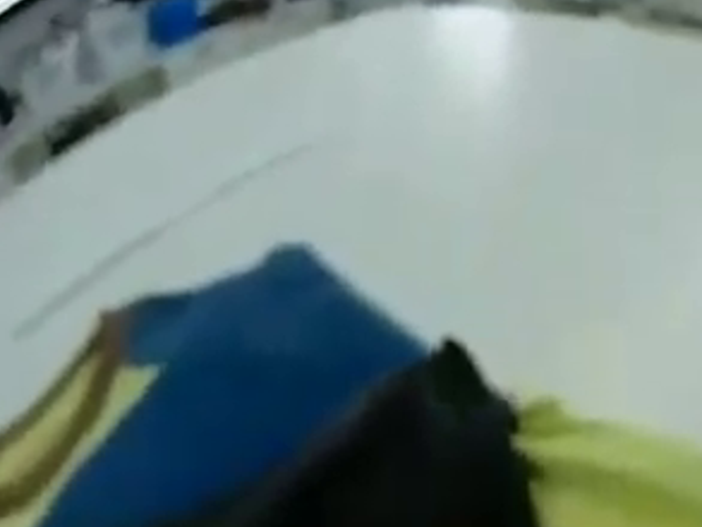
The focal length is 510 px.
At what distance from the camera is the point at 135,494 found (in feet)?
0.523

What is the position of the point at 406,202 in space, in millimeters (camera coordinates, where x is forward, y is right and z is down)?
(271, 28, -32)

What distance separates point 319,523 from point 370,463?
0.87 inches

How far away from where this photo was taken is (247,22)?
2.061 metres

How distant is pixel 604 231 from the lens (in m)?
0.207

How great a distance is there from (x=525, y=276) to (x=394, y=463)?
0.101 meters

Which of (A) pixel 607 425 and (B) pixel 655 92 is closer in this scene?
(A) pixel 607 425

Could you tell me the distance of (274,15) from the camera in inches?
83.05

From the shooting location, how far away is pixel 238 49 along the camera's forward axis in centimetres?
208.4

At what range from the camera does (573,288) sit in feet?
0.600

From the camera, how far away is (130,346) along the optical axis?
23.1 cm

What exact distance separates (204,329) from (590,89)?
0.328 meters

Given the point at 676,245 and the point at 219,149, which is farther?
the point at 219,149

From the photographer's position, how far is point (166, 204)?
0.381 meters

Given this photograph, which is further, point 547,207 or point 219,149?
point 219,149

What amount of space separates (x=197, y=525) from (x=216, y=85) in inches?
28.37

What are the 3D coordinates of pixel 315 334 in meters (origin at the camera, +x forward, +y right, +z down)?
(0.195, -0.014, 0.026)

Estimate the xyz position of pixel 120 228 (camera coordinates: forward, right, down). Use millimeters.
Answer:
(378, -186, -33)

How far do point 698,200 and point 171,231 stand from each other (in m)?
0.318

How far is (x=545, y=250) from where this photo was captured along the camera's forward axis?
0.678 ft

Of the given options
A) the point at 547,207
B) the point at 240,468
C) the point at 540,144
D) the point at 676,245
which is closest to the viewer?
the point at 240,468

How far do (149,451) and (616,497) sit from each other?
16.1 centimetres

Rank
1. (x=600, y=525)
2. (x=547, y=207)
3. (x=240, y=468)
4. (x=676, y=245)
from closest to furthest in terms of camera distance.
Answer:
(x=600, y=525) < (x=240, y=468) < (x=676, y=245) < (x=547, y=207)
